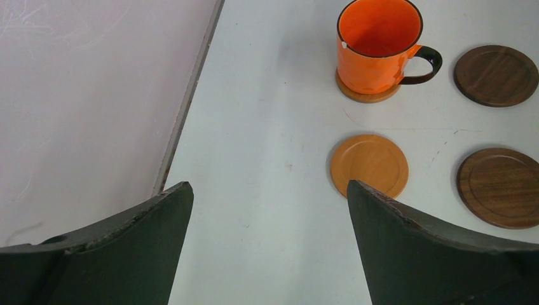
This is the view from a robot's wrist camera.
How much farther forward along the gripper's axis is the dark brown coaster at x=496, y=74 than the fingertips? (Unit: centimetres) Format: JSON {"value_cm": 21.1}
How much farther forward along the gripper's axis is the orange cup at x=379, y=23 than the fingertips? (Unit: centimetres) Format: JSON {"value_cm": 25.2}
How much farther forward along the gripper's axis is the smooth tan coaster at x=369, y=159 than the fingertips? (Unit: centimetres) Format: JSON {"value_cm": 12.7}
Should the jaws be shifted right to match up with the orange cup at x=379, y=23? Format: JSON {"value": true}
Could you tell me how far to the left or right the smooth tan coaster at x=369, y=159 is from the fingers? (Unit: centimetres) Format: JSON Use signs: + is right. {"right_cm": 12.2}
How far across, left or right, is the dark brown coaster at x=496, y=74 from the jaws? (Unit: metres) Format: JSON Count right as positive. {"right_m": 0.284}
